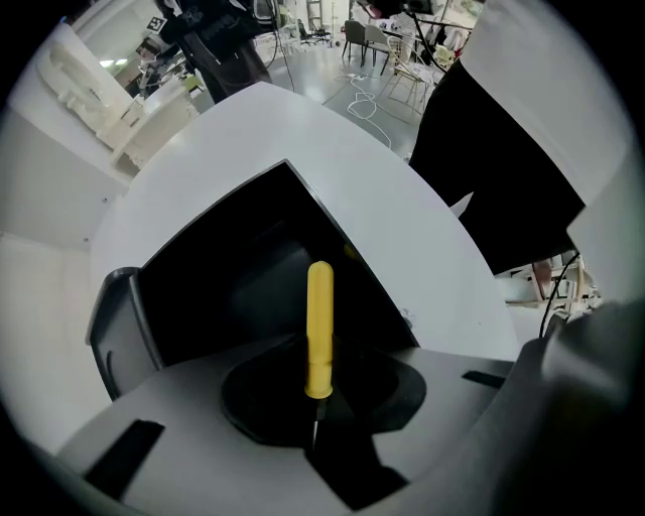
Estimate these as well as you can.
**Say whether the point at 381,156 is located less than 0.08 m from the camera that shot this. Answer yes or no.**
no

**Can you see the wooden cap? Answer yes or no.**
no

